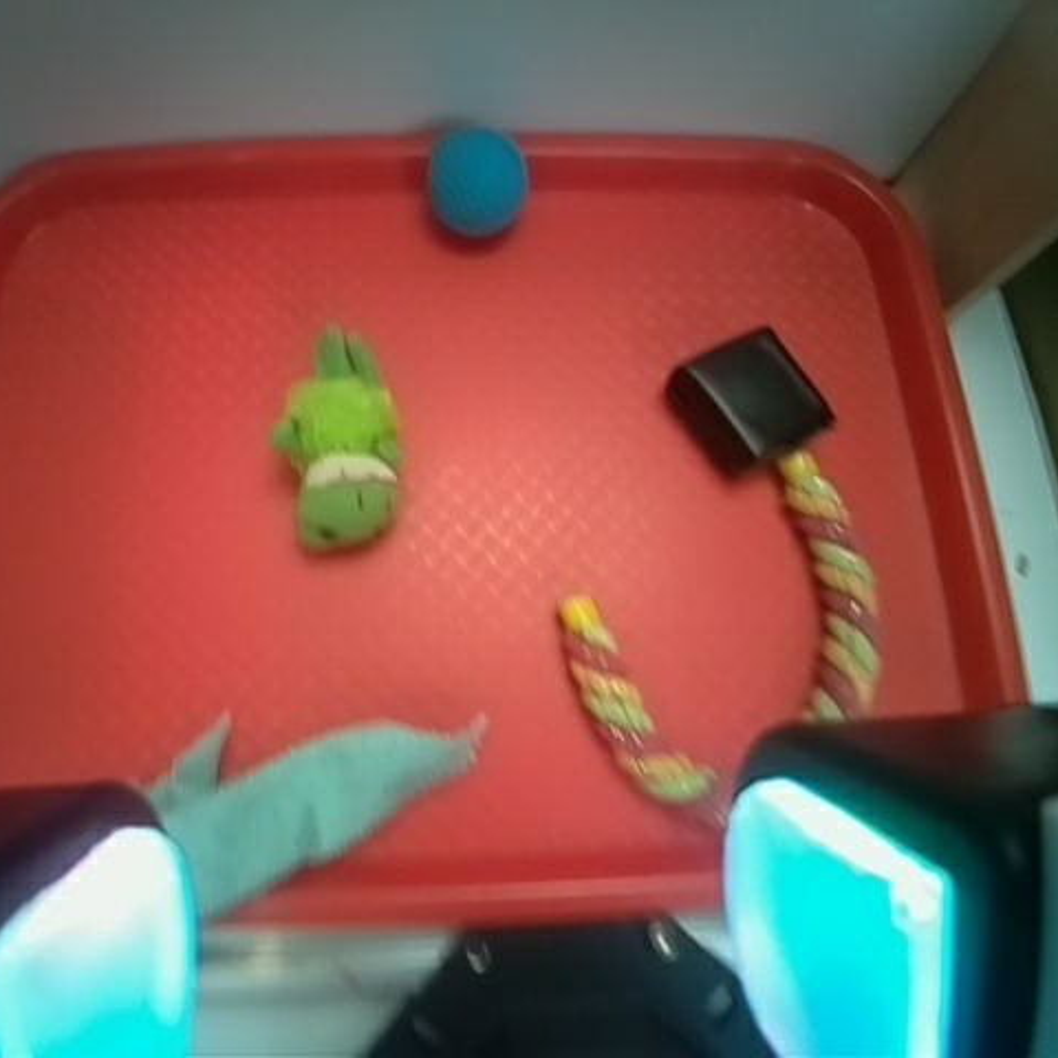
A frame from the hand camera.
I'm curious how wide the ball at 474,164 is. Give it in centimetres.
4.1
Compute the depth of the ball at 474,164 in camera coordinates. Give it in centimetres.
28.8
